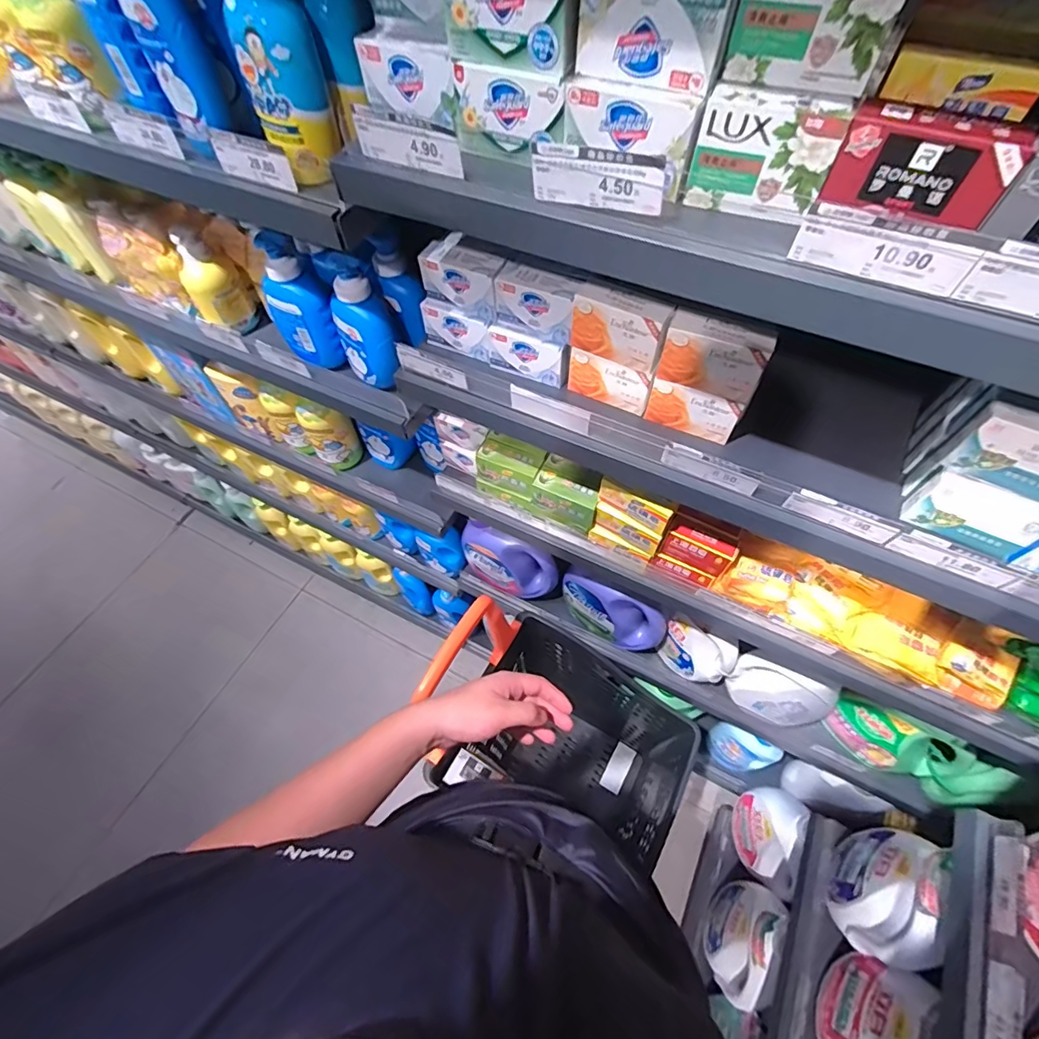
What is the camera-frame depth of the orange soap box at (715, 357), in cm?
50.6
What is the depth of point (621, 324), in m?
0.513
